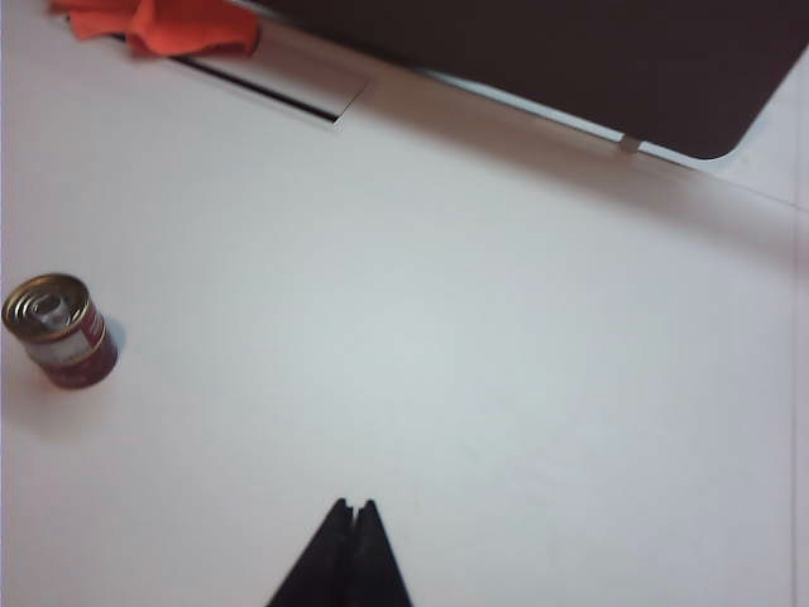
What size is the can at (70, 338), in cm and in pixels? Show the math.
Actual span ≈ 8.8 cm
Edge pixels: (27, 281), (101, 379)
Span in pixels = √((101 − 27)² + (379 − 281)²) = 123 px
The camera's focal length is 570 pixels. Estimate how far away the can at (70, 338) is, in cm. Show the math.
Distance from the camera = focal length × actual span / span in pixels = 570 × 8.8 / 123 = 40.8 cm
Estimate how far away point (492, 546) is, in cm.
40.6
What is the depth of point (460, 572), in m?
0.394
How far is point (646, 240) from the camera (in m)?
0.603
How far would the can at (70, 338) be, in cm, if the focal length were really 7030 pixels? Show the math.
Distance from the camera = focal length × actual span / span in pixels = 7030 × 8.8 / 123 = 503.0 cm
